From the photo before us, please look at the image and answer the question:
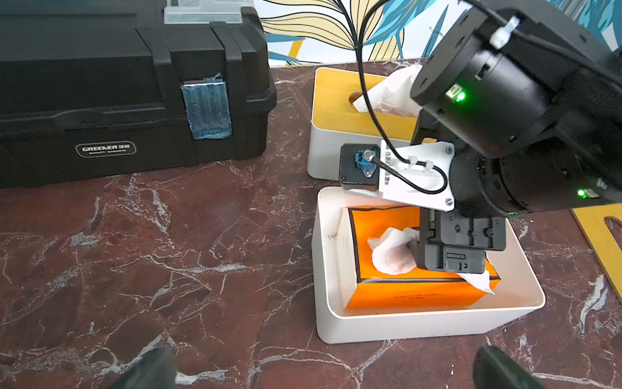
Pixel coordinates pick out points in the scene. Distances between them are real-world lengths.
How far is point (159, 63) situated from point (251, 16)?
11.2 centimetres

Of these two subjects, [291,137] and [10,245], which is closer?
[10,245]

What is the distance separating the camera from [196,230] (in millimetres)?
397

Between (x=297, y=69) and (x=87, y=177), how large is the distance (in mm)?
388

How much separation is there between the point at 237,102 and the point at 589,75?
0.319 metres

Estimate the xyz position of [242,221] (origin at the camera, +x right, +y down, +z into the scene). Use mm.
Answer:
(-87, 32, 411)

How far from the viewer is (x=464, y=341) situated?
356 mm

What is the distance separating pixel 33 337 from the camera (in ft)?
1.040

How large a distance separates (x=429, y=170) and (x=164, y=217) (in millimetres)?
323

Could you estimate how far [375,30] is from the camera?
0.648 m

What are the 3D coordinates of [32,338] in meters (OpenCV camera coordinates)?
(-0.267, 0.129, 0.317)

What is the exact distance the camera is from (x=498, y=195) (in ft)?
0.688

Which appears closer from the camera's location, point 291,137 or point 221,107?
point 221,107

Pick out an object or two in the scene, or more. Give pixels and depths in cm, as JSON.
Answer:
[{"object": "open white tissue box", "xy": [408, 326], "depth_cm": 31.4}, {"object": "orange pack", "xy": [408, 297], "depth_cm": 31.4}]

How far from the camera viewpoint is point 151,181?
1.413 ft

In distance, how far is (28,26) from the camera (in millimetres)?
295

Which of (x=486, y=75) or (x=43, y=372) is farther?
(x=43, y=372)

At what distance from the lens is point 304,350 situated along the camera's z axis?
335 millimetres
